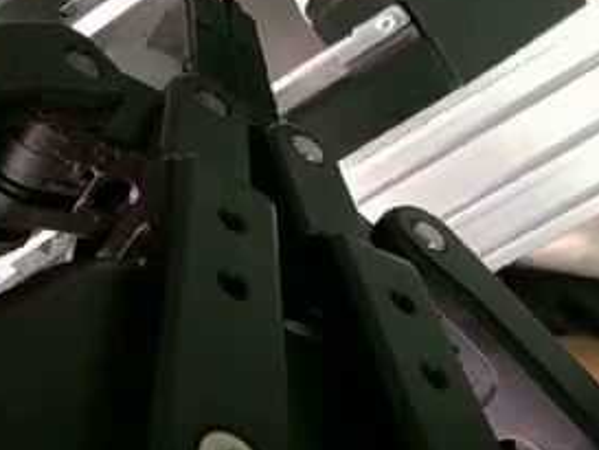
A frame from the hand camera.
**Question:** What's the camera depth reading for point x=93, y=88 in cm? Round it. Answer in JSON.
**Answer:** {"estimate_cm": 11}

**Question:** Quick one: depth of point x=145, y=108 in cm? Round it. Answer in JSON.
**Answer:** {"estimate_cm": 12}

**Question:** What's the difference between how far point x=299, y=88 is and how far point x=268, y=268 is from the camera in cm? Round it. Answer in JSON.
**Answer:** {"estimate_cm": 13}

